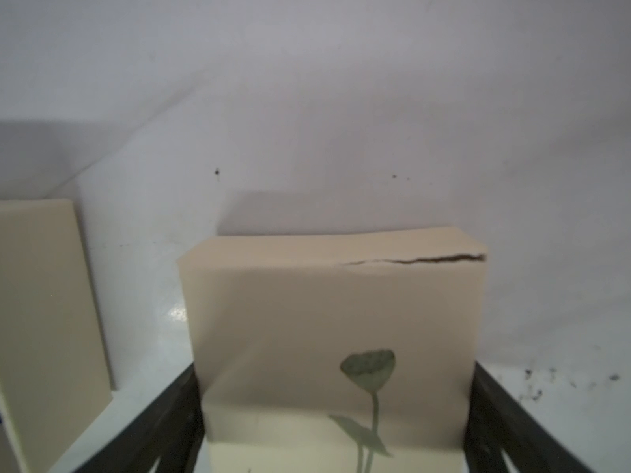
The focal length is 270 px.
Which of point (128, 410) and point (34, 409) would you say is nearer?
point (34, 409)

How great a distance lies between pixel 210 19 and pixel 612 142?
0.435 ft

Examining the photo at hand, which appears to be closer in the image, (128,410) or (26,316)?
(26,316)

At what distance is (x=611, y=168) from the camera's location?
0.270 feet

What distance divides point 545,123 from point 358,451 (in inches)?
4.48

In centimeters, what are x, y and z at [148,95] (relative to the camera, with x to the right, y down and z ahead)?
(-5.4, -4.3, 8.8)

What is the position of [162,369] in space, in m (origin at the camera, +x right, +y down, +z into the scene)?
(-0.065, 0.053, 0.117)

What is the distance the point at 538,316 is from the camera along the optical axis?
97mm

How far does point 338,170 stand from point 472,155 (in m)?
0.045

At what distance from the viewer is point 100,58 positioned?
0.086 metres

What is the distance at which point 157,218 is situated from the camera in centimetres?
9.8

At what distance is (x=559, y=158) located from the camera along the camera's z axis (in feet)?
0.272

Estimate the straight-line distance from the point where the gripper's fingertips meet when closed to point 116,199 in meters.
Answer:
0.097

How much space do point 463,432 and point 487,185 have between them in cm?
7.4

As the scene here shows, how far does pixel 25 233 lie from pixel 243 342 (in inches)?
2.81

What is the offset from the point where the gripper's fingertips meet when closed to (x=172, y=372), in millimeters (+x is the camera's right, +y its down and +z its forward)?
(-65, 6, 21)

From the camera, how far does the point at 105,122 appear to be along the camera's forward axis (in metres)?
0.091

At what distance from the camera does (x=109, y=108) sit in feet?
0.294

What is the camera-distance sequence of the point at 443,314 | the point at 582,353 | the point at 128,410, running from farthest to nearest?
the point at 128,410, the point at 582,353, the point at 443,314

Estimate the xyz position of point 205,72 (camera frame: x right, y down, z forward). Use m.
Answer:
(-0.035, -0.049, 0.085)

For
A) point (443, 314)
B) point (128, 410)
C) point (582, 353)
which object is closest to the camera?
point (443, 314)

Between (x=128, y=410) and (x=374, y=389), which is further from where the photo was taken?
(x=128, y=410)

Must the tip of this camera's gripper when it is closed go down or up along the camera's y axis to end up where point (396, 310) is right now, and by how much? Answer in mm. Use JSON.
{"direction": "up", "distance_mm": 29}

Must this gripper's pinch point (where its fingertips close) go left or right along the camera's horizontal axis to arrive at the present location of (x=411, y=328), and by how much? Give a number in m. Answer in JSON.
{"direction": "right", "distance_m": 0.022}

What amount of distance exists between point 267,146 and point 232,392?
72 mm

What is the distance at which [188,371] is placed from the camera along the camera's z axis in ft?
0.288

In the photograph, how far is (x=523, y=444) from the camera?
61 mm
